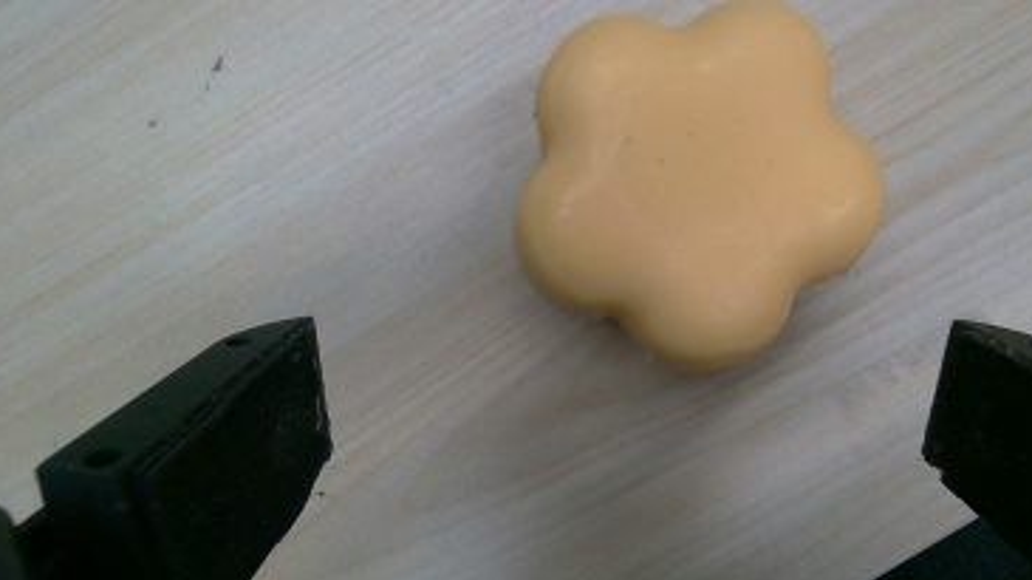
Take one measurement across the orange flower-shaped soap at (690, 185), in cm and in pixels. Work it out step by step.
Physical size ≈ 6.1 cm
Opposite edges: (527, 185), (883, 185)
Apparent size = 883 - 527 = 356 px
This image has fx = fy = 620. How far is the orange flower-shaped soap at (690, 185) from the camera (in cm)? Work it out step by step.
Distance = focal length × physical size / apparent size = 620 × 6.1 / 356 = 10.6 cm
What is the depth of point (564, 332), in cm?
13.6
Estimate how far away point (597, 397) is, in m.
0.137
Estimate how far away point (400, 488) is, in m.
0.137
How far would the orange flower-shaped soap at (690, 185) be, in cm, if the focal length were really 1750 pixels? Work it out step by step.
Distance = focal length × physical size / apparent size = 1750 × 6.1 / 356 = 30.0 cm
